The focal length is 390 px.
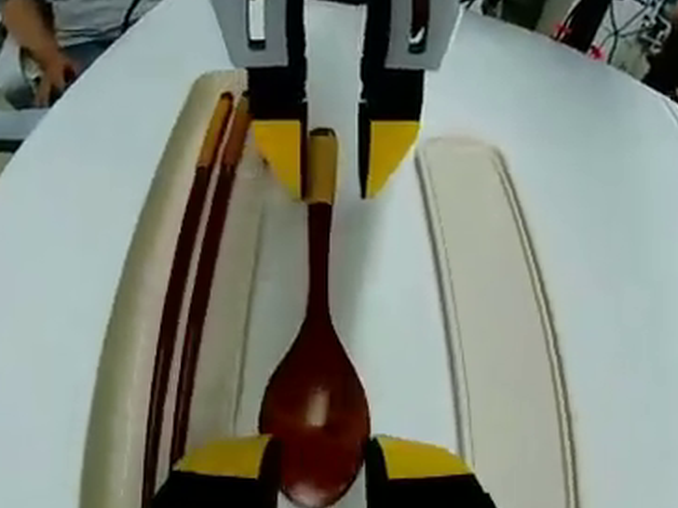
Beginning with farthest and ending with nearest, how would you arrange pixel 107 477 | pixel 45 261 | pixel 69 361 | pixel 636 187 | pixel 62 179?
pixel 636 187, pixel 62 179, pixel 45 261, pixel 69 361, pixel 107 477

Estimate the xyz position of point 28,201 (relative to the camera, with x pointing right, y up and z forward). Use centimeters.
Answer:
(-17.8, 3.1, 17.4)

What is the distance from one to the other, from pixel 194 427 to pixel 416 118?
0.486ft

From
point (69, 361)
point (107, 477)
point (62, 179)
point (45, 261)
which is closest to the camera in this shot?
point (107, 477)

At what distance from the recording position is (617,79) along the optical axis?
32.5 cm

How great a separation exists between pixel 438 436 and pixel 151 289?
0.437ft

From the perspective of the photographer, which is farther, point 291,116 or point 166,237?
point 166,237

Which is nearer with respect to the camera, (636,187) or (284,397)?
(284,397)

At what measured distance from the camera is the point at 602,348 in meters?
0.16

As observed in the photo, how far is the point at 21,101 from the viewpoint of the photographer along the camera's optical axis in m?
0.46

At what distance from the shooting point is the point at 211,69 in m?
0.24

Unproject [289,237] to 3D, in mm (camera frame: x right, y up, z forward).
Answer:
(-22, 8, 177)

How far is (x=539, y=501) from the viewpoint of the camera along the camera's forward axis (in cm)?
12.4

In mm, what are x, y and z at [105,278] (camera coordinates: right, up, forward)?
(-106, -11, 157)

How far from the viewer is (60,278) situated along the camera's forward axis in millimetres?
154

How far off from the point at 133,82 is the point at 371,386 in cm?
24.9

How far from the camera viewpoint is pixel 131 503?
0.11m

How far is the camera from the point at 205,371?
0.14m

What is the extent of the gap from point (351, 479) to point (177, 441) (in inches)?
2.56

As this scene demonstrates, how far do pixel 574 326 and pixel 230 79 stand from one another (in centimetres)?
23.6

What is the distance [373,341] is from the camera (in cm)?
15.6

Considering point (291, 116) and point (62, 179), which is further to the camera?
point (62, 179)

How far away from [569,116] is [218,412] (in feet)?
1.02
